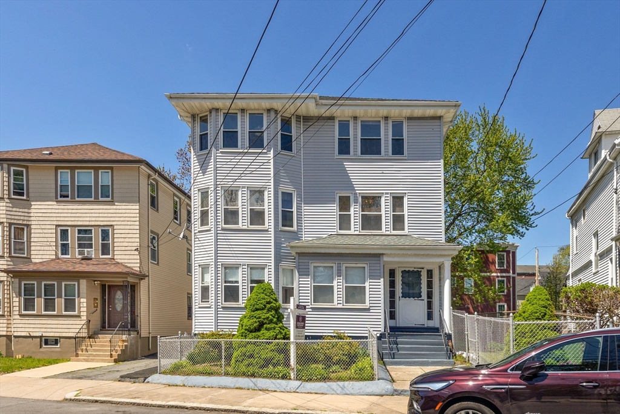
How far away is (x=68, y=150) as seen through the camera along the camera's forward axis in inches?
990

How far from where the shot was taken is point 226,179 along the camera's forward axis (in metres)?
20.3

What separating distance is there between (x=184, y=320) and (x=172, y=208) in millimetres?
6032

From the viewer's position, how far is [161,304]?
1057 inches

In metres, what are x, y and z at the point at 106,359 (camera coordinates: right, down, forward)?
(-7.61, 5.72, 21.48)

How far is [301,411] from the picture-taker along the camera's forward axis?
11445 mm

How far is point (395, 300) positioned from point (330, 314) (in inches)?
99.2

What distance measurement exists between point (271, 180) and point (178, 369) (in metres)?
7.51

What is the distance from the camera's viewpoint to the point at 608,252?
2230 centimetres

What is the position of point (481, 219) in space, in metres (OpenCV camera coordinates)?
(8.44, 0.60, 28.19)

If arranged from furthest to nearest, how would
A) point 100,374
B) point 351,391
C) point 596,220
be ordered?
point 596,220 > point 100,374 > point 351,391

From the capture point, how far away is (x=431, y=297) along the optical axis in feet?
67.4

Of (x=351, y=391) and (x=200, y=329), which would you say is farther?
(x=200, y=329)

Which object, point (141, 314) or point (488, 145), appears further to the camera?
point (488, 145)

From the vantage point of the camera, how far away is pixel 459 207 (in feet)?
92.6

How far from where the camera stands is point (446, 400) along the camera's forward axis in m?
8.10

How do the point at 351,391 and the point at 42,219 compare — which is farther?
the point at 42,219

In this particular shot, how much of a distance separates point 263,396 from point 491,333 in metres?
6.15

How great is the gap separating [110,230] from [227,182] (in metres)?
6.61

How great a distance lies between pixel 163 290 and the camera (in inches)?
1072

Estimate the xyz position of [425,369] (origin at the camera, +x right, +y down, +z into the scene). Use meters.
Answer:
(3.33, 4.66, 16.45)

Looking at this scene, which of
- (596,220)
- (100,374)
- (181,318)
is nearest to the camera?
(100,374)

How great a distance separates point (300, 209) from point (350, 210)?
1.89 m
